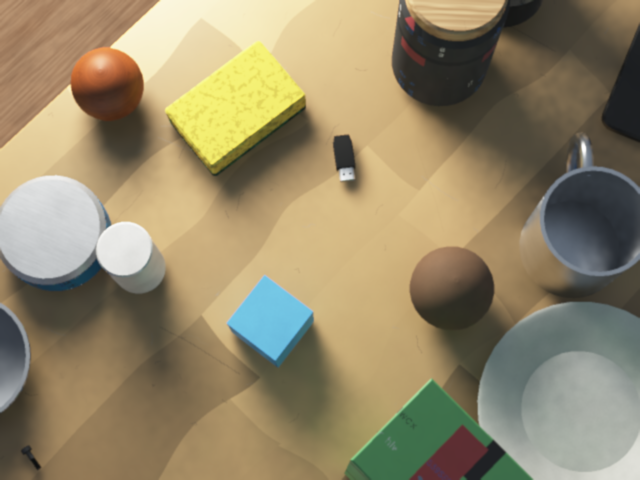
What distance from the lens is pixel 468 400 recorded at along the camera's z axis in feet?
2.727

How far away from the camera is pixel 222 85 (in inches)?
33.97

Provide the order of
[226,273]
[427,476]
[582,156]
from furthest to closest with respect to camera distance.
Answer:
[226,273] → [582,156] → [427,476]

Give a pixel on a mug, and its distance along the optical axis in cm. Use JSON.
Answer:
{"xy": [582, 227], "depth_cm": 85.7}

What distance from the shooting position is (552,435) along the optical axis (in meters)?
0.821

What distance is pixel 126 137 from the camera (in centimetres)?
88.2

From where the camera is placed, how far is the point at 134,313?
849 millimetres

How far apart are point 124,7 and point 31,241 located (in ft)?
2.915

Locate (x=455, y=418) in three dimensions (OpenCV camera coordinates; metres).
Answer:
(0.068, 0.089, 0.552)

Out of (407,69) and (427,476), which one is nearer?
(427,476)

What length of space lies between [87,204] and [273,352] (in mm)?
183

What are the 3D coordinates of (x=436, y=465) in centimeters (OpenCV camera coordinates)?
(5.8, 11.2, 54.6)

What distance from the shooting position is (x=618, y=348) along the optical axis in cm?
83.0

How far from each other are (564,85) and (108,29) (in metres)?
0.922

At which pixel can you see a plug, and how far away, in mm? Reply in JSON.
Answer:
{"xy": [344, 157], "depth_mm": 866}

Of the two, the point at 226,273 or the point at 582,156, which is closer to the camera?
the point at 582,156

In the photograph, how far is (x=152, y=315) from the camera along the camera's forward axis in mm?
849

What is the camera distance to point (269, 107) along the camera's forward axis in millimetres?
858

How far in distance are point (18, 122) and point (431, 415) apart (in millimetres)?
1188
